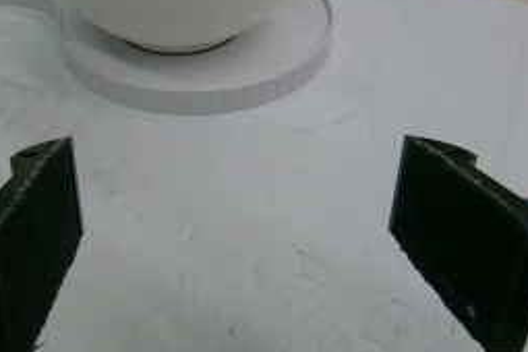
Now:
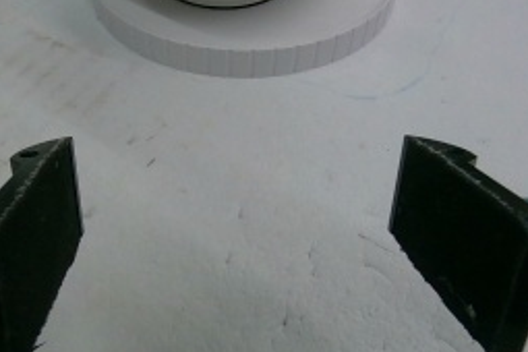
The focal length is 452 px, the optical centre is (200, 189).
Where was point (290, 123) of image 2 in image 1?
[238, 154]
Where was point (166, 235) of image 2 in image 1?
[125, 257]
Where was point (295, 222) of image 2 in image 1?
[240, 242]
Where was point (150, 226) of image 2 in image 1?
[110, 250]
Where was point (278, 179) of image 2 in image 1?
[226, 204]
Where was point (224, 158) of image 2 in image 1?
[178, 187]
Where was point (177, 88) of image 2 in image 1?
[136, 126]
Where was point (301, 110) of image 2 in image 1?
[247, 143]
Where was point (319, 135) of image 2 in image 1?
[264, 164]
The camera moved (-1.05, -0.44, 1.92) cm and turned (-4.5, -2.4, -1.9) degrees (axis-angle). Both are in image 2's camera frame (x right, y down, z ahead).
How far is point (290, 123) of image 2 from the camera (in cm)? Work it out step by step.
Match in image 1: (238, 154)
Lens distortion: small
Without the rotation = (238, 154) rotated by (4.5, 2.4, 1.9) degrees = (259, 119)
Disparity in x = 259 - 290 = -31 px
Pixels from centre = 259 - 200 = 59 px
Depth = (focal length * move right - pixels from centre * move ahead) / disparity = (452 * (-1.05) - 59 * 1.92) / (-31) = (-474.6 - 113.28) / (-31) = -587.88 / (-31) = 19.0 cm
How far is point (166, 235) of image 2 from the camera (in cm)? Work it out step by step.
Match in image 1: (125, 257)
Lens distortion: small
Without the rotation = (125, 257) rotated by (4.5, 2.4, 1.9) degrees = (143, 219)
Disparity in x = 143 - 166 = -23 px
Pixels from centre = 143 - 200 = -57 px
Depth = (focal length * move right - pixels from centre * move ahead) / disparity = (452 * (-1.05) - (-57) * 1.92) / (-23) = (-474.6 - (-109.44)) / (-23) = -365.16 / (-23) = 15.9 cm
